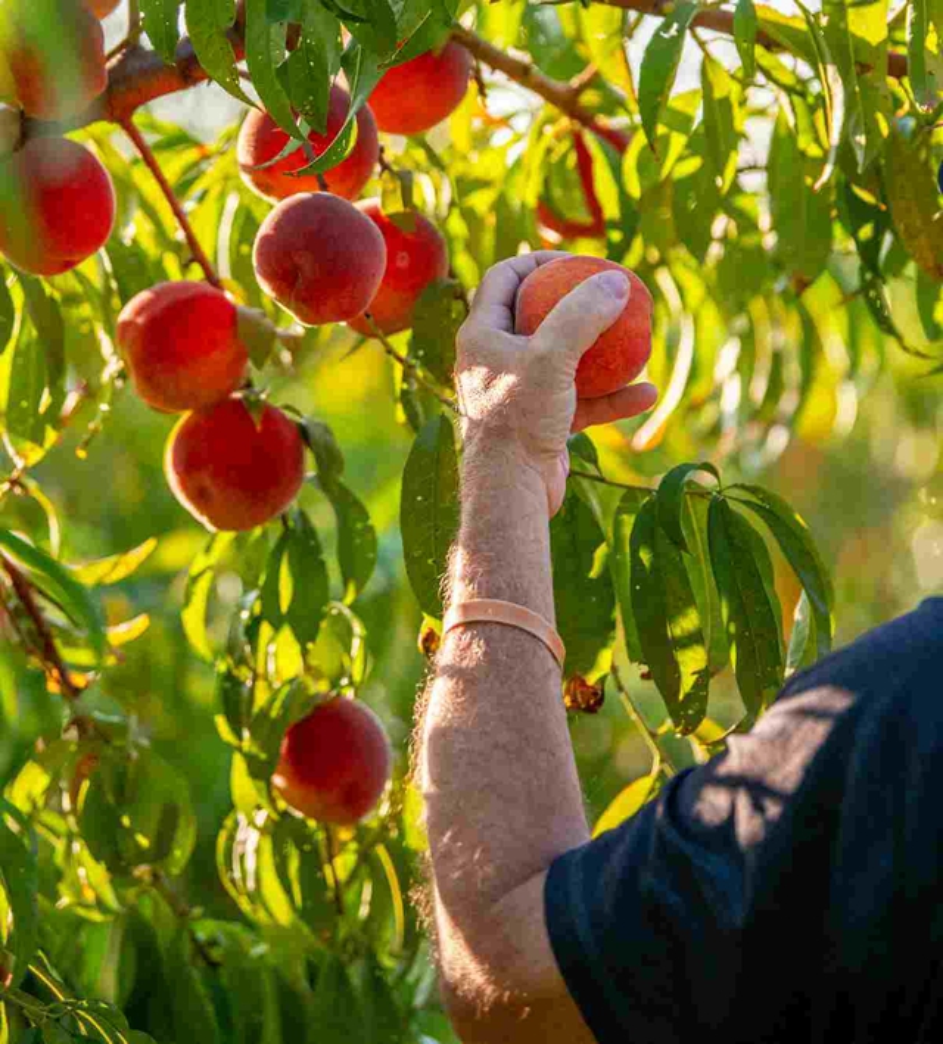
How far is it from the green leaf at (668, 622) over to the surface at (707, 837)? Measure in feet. ~1.0 feet.
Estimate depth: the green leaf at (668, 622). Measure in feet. ~4.6 feet.
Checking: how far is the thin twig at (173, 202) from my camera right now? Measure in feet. ~5.0 feet.
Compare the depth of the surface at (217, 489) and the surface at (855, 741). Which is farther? The surface at (217, 489).
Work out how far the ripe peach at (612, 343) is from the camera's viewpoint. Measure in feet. ~4.4 feet.
